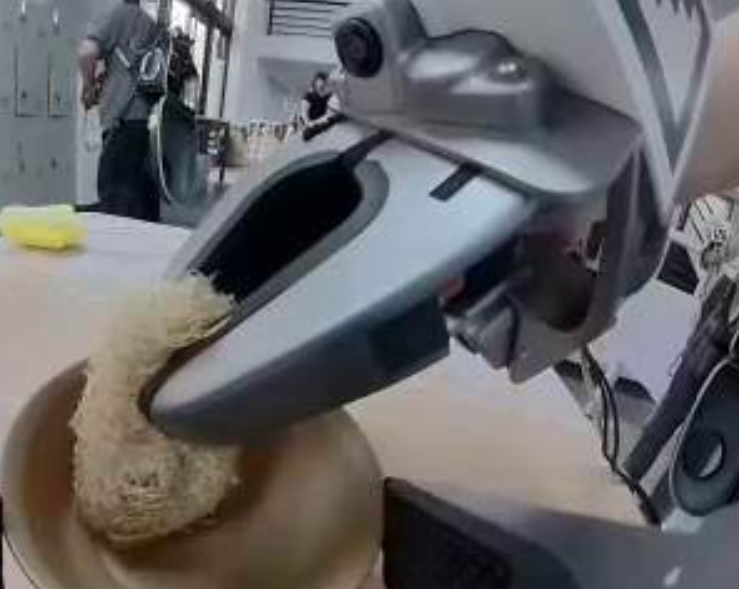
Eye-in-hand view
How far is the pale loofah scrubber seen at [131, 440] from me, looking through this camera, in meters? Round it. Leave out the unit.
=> 0.09
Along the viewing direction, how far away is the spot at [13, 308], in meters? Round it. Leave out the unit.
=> 0.18
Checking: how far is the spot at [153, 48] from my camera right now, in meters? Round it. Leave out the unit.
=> 1.15
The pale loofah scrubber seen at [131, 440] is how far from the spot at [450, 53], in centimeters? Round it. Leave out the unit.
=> 16
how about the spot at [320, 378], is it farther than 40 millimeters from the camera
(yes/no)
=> Yes.
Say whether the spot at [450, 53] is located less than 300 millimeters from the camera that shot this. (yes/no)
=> Yes.
